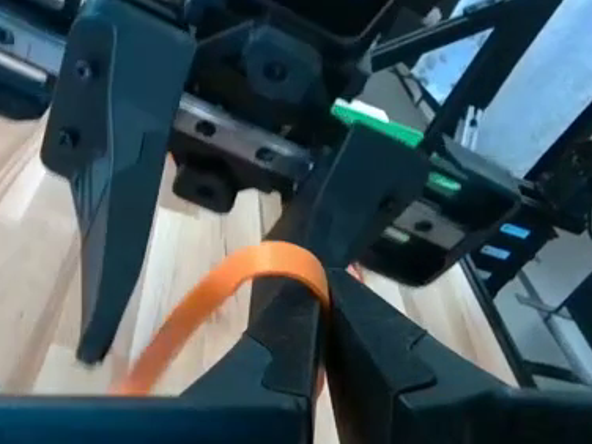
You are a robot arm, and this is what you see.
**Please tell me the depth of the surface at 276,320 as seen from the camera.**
79 mm

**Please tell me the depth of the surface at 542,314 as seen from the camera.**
2254 mm

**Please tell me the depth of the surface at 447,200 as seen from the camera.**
175 mm

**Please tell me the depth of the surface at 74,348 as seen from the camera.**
282 mm

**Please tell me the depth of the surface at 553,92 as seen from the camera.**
2491 mm

